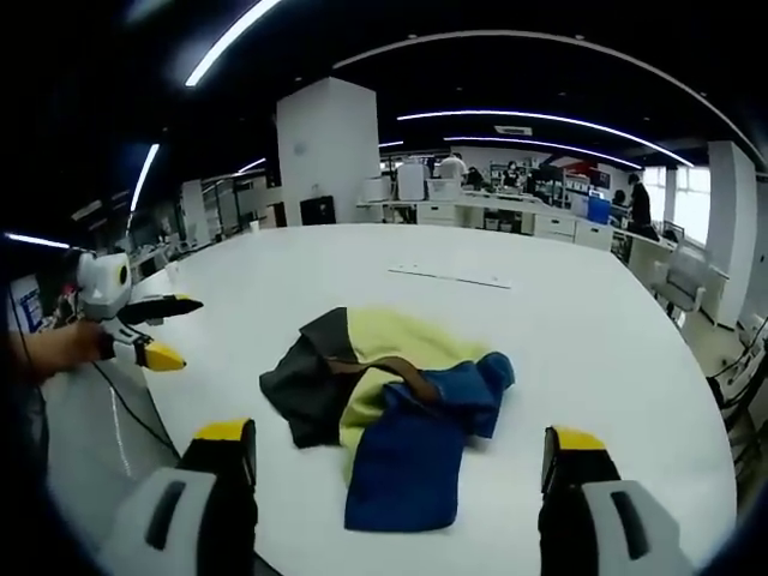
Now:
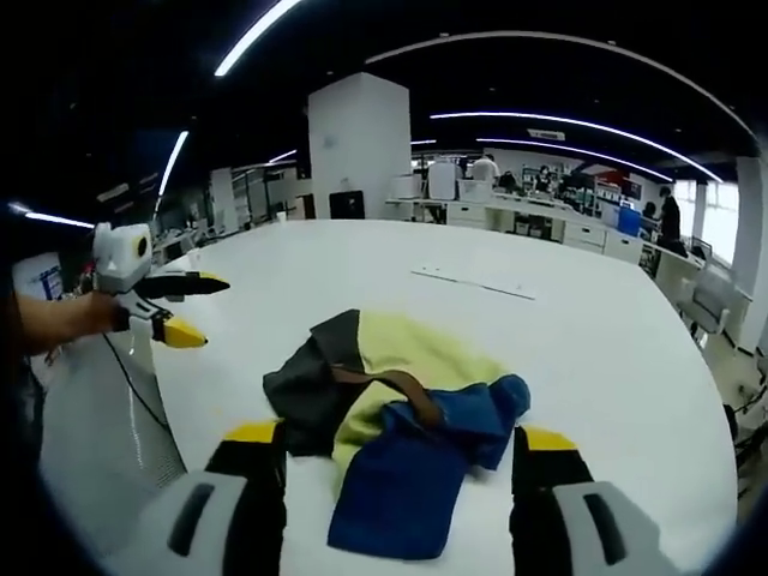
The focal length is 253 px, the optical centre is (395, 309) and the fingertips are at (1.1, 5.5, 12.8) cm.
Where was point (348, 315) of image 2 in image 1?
[335, 312]
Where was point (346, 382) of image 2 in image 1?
[342, 372]
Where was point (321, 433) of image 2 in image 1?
[325, 423]
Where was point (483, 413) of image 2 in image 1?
[474, 387]
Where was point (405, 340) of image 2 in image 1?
[393, 330]
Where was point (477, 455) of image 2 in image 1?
[473, 425]
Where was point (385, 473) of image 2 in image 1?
[392, 450]
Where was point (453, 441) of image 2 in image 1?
[450, 414]
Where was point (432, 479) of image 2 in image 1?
[435, 451]
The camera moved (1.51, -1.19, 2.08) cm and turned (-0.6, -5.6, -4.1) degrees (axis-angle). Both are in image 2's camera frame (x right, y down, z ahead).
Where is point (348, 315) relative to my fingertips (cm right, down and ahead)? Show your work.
Match in image 1: (335, 312)
Lens distortion: too large to triangulate
Depth by eye ≈ 35.6 cm
Right of the camera = (x - centre x) · depth / focal length = (348 - 395) · 35.6 / 253 = -6.6 cm
Down from the camera = (y - centre y) · depth / focal length = (315 - 309) · 35.6 / 253 = 0.8 cm
Offset = (right, down, depth) - fingertips = (-6.6, 0.8, 35.6) - (1.1, 5.5, 12.8) = (-7.7, -4.7, 22.8) cm
If I closed now, would that point be between the fingertips? no
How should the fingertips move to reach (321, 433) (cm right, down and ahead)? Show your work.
Match in image 1: (325, 423)
Lens distortion: noticeable, but triangulation still works here
Corrected for the turn = (325, 423) rotated by (0.6, 5.6, 4.1) degrees = (344, 413)
Shift in x = 344 - 321 = 23 px
Pixels from centre = 344 - 395 = -51 px
Depth = (focal length · move right - pixels from centre · move ahead) / shift = (253 · 1.51 - (-51) · 2.08) / 23 = (382.03 - (-106.08)) / 23 = 488.11 / 23 = 21.2 cm
Right of the camera ≈ -7.1 cm
Down from the camera ≈ 11.8 cm
Offset = (right, down, depth) - fingertips = (-7.1, 11.8, 21.2) - (1.1, 5.5, 12.8) = (-8.2, 6.3, 8.4) cm
If I closed now, would that point be between the fingertips? no
